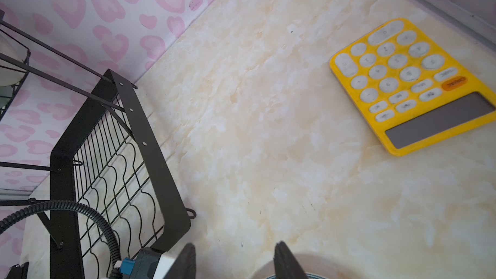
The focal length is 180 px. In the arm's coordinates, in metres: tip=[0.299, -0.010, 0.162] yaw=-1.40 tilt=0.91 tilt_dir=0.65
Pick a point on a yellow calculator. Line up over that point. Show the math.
Yellow calculator: at (408, 87)
Going straight down, the gripper lands at: (295, 229)
Error right in the image ≈ 0.130 m
Error up in the image ≈ 0.133 m
Image right, in the arm's axes = (cos(yaw), sin(yaw)) = (cos(-1.40), sin(-1.40)) = (0.170, -0.985)
Image up, in the arm's axes = (-sin(yaw), cos(yaw)) = (0.985, 0.170)
Move = error right × image right + error up × image up = 0.130 × (0.170, -0.985) + 0.133 × (0.985, 0.170) = (0.153, -0.105) m
Goal = tip + move = (0.299, -0.010) + (0.153, -0.105) = (0.452, -0.115) m
Length of the move = √(0.153² + (-0.105)²) = 0.186 m
Lined up to begin with (within 0.02 m)? 0.186 ≥ 0.02, so no
